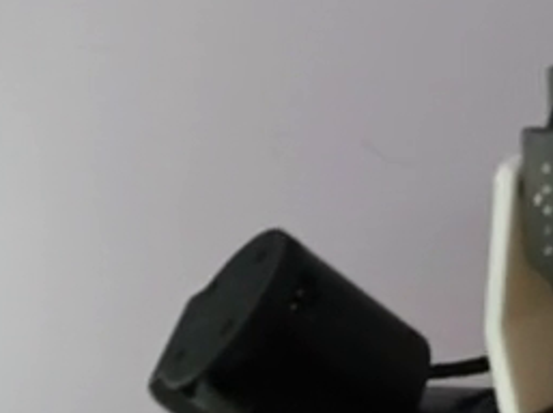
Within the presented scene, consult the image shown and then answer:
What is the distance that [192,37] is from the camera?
2.726 feet

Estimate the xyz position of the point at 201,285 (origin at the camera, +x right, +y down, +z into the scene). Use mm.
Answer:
(-59, 61, 853)

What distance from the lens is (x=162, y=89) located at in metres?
0.838

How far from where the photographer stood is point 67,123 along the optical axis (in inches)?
33.45

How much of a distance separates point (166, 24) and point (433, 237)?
0.260m

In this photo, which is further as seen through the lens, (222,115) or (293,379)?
(222,115)

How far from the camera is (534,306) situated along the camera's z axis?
26.7 cm

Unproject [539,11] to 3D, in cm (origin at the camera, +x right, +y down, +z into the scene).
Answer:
(20.3, -15.1, 82.7)

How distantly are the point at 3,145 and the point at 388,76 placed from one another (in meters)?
0.306

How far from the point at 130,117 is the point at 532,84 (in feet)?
1.010

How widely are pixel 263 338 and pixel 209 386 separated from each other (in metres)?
0.022

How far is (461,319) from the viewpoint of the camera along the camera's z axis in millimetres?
834

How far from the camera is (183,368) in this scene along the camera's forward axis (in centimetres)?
32.4

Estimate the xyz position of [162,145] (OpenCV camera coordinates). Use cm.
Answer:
(-8.8, -4.7, 84.4)

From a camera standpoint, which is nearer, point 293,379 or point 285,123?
point 293,379

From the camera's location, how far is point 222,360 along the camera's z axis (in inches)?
11.90

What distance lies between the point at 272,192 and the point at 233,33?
0.409 ft

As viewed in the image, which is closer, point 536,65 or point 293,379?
point 293,379

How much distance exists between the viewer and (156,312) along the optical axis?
0.860 metres

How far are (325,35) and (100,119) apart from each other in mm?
186

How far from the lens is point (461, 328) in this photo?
0.834 meters
